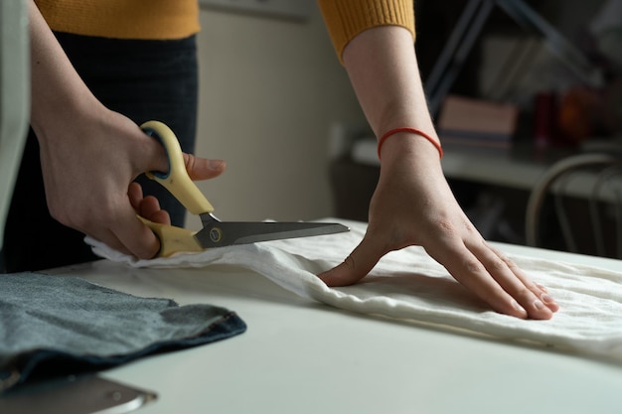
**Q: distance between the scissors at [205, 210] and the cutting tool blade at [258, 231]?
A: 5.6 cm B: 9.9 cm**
A

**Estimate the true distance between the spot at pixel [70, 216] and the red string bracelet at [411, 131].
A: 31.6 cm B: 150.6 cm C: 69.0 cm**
A

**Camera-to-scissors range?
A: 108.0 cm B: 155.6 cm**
A

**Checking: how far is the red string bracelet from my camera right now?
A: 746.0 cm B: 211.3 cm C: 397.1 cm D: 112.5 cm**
D

